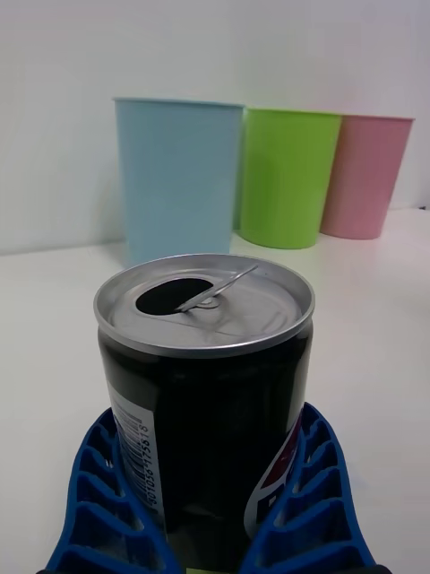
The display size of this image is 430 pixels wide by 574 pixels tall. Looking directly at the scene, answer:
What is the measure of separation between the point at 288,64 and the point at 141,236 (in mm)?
455

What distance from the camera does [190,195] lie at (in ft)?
1.364

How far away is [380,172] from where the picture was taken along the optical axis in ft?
2.109

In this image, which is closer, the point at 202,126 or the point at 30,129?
the point at 202,126

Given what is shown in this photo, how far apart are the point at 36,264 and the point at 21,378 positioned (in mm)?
266

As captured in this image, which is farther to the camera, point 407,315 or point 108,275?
point 108,275

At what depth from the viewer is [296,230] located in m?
0.616

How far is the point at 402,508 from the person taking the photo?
0.212 meters

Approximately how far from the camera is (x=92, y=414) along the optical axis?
0.265 m

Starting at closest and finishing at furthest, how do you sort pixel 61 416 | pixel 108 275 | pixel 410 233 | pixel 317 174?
1. pixel 61 416
2. pixel 108 275
3. pixel 317 174
4. pixel 410 233

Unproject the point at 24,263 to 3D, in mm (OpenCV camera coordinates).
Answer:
(-280, -38, 518)

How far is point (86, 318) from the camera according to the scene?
0.388 m

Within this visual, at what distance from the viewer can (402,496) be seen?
21.9cm

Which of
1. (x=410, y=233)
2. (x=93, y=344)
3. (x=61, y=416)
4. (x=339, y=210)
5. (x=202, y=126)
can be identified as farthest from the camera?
(x=410, y=233)

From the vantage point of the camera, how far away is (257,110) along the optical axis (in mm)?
559

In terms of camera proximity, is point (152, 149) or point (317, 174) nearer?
point (152, 149)

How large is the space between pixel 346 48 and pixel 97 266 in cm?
63.4

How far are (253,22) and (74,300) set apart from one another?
53.5cm

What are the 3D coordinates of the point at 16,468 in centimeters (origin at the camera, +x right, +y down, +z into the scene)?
(-12.6, 11.5, 22.2)

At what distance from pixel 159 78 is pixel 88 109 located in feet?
0.401

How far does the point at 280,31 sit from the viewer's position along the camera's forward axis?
1.996ft

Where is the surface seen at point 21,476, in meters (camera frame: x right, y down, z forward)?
(-0.120, 0.117, 0.218)

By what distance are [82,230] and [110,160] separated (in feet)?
0.403
